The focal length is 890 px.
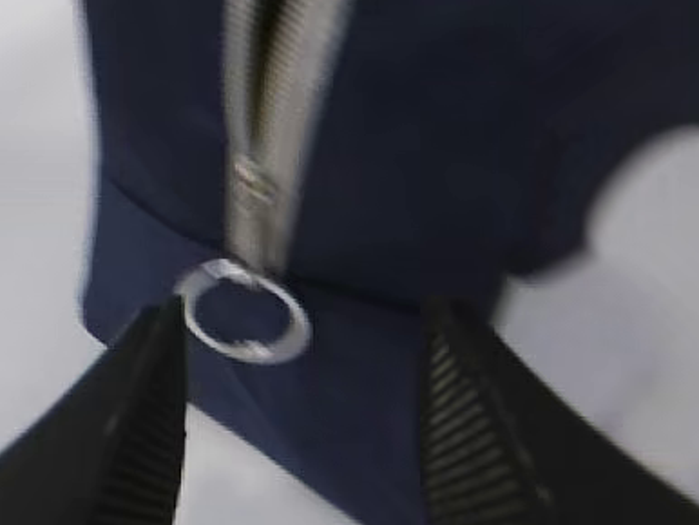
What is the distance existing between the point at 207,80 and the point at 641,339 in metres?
0.21

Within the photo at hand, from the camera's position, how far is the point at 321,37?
0.15 meters

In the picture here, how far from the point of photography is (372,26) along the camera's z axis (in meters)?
0.15

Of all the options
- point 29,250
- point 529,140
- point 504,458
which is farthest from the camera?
point 29,250

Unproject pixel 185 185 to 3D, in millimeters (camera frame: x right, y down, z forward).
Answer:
(-38, -18, 204)

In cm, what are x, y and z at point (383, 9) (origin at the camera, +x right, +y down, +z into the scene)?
(0.6, -4.3, 15.0)

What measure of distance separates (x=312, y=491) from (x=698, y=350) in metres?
0.15

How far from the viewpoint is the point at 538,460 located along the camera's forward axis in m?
0.08

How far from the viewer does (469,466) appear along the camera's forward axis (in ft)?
0.32

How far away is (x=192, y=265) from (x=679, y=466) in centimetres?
17.6

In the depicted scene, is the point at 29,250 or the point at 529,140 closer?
the point at 529,140

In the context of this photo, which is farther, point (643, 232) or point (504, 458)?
point (643, 232)

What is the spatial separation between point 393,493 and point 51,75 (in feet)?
0.83

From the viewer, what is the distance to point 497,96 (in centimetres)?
16.0

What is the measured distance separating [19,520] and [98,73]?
0.449ft

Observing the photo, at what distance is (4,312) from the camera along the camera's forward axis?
1.033 feet

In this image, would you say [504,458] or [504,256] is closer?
[504,458]

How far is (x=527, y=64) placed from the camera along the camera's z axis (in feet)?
0.51

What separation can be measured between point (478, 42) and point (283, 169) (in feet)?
0.16

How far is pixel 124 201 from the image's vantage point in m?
0.22

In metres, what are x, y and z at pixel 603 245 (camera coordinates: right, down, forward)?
(0.100, -0.007, 0.358)

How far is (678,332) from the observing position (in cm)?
33.4

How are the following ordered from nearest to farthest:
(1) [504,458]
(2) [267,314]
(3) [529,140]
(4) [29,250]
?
1. (1) [504,458]
2. (3) [529,140]
3. (2) [267,314]
4. (4) [29,250]
